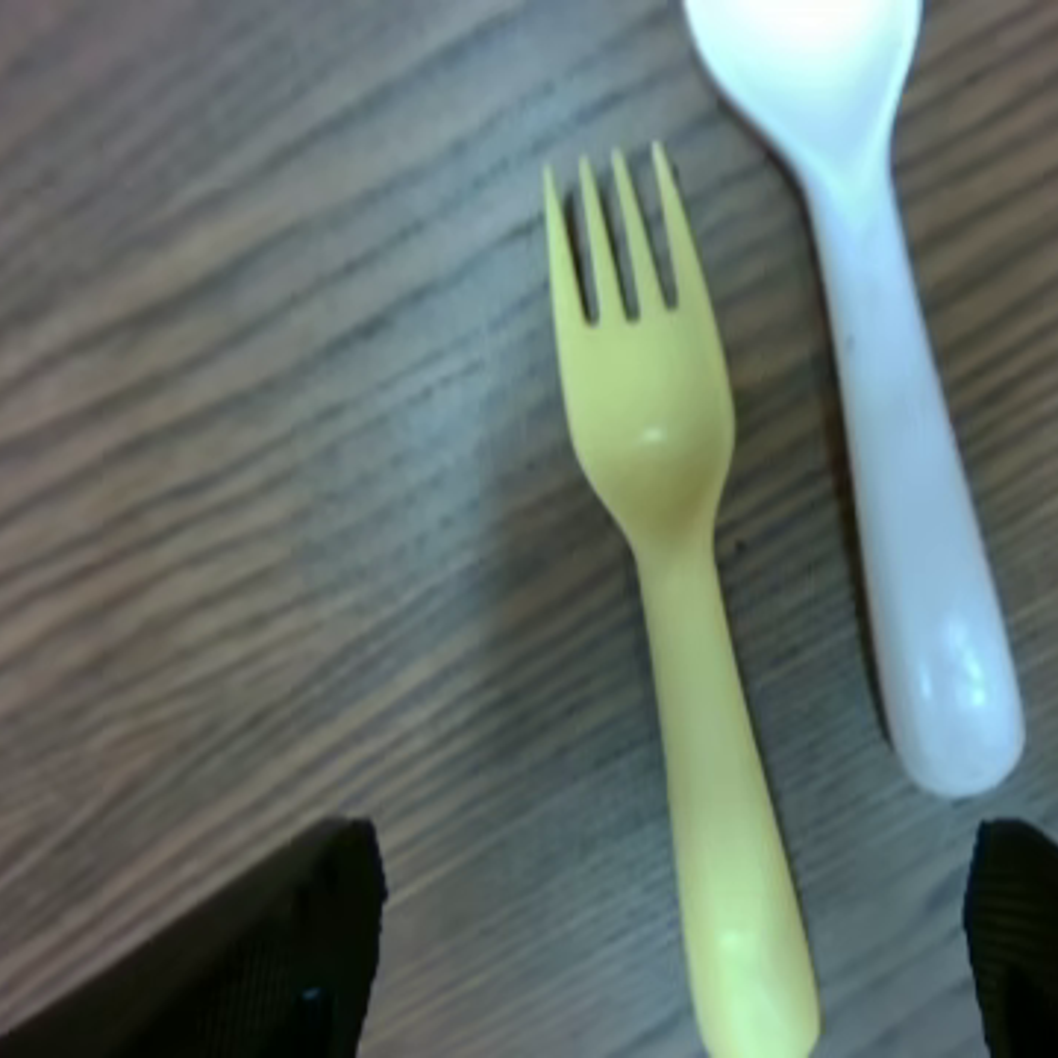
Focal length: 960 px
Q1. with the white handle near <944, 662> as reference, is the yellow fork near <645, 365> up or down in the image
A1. Up.

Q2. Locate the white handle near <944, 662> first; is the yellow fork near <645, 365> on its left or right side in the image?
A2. Left.

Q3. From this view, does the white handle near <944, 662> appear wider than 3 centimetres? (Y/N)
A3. N.

